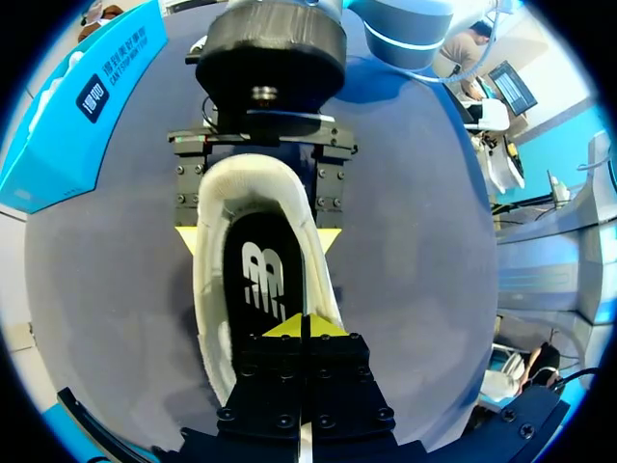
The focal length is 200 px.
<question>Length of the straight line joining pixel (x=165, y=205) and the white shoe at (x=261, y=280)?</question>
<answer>Roughly 13.2 centimetres</answer>
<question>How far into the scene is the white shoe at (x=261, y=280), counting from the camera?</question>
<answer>Roughly 13.5 centimetres</answer>
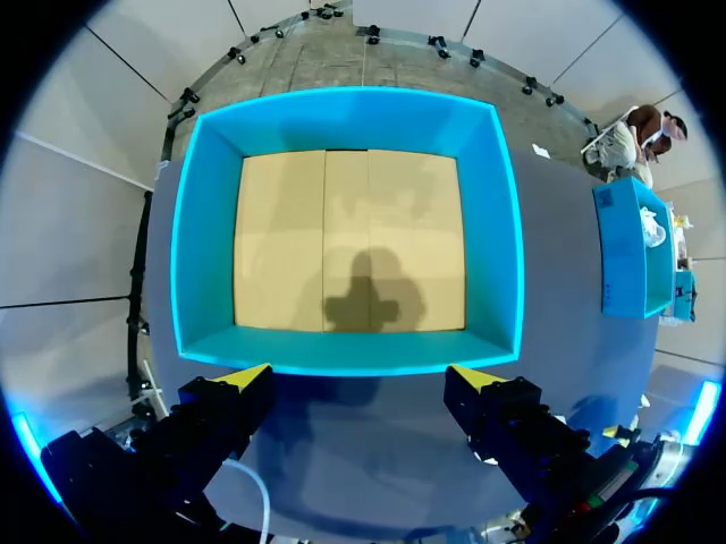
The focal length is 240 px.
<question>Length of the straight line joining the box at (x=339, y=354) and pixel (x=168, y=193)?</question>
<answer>Roughly 44.9 centimetres</answer>
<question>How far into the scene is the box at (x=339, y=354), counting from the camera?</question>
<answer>Roughly 24.5 centimetres</answer>
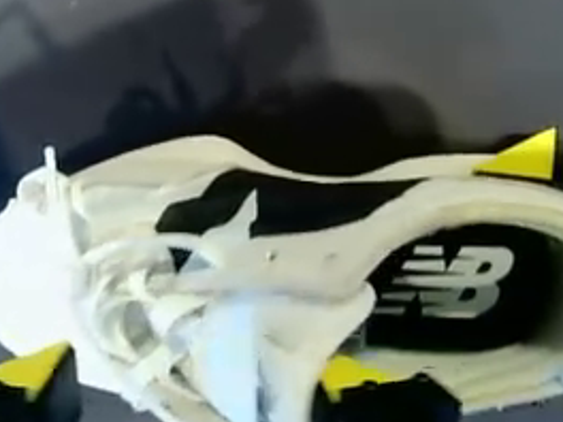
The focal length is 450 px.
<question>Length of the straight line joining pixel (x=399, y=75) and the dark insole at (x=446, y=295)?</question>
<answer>Roughly 10.2 centimetres</answer>
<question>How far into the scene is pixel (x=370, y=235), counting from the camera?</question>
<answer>Roughly 11.7 centimetres</answer>
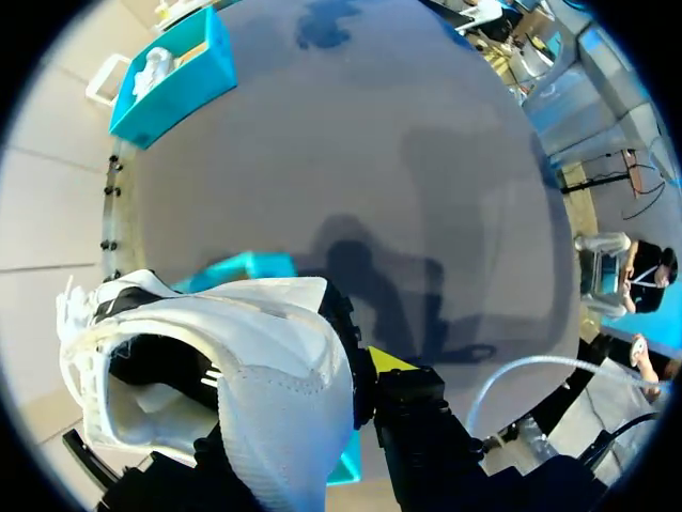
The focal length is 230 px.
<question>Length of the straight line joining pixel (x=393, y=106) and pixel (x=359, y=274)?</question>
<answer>Roughly 31.8 centimetres</answer>
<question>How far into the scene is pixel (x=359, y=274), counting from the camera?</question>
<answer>Roughly 35.4 centimetres</answer>
